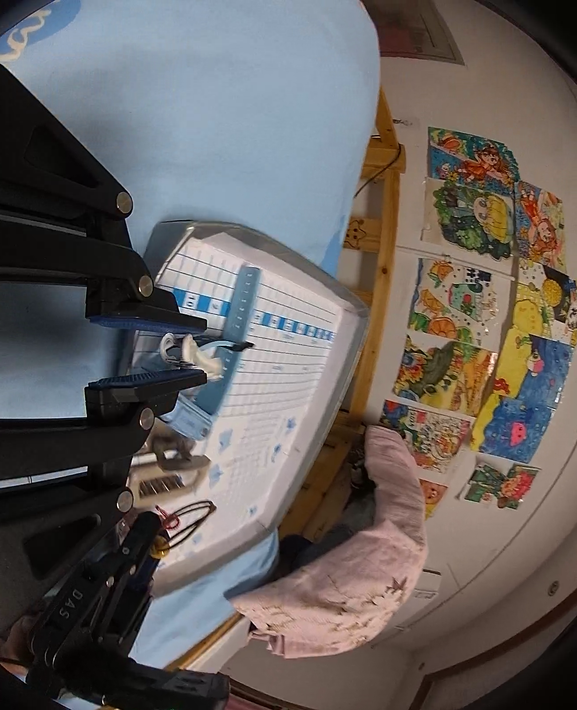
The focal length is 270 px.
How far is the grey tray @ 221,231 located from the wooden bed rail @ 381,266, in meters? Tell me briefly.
0.849 m or so.
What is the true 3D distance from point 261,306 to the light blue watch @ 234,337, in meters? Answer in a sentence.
The distance is about 0.039 m.
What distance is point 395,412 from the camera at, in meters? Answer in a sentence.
It's about 0.956 m away.
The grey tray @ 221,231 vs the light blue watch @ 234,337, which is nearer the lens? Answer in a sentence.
The grey tray is closest.
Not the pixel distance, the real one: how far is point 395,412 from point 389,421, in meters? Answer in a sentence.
I'd say 0.045 m.
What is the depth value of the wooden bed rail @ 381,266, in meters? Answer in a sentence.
I'd estimate 0.837 m.
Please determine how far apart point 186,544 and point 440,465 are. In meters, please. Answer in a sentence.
That's roughly 1.051 m.
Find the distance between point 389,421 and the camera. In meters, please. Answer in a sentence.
Its depth is about 0.975 m.
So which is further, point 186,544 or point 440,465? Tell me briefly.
Farther: point 440,465
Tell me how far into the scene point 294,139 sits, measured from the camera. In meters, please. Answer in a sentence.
Its depth is about 0.139 m.
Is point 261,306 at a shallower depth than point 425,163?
Yes
